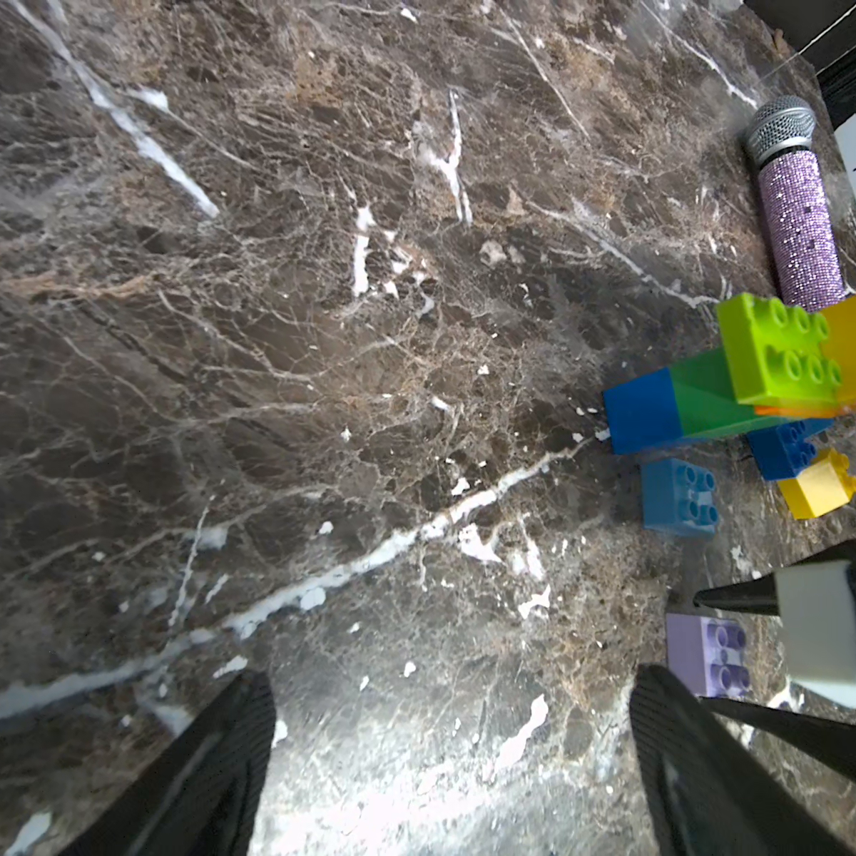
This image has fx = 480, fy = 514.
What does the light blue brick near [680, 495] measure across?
3.7 centimetres
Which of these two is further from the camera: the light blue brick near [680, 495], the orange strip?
the light blue brick
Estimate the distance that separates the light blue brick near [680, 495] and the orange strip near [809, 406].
8.3 centimetres
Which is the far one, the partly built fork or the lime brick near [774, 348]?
the partly built fork
